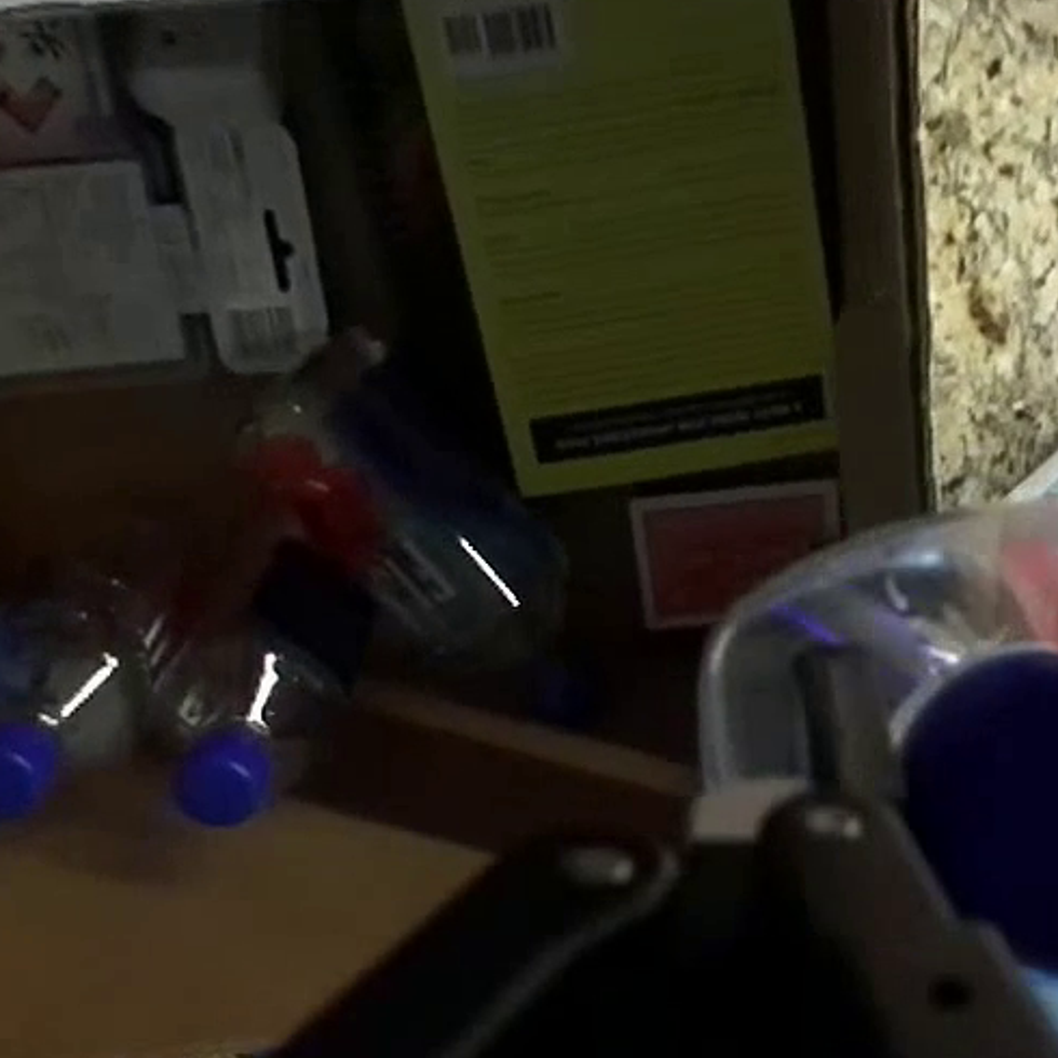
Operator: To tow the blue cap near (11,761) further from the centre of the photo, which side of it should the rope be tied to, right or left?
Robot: left
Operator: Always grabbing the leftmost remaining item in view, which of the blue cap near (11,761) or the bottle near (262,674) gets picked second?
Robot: the bottle
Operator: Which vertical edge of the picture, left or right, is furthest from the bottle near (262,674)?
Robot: right
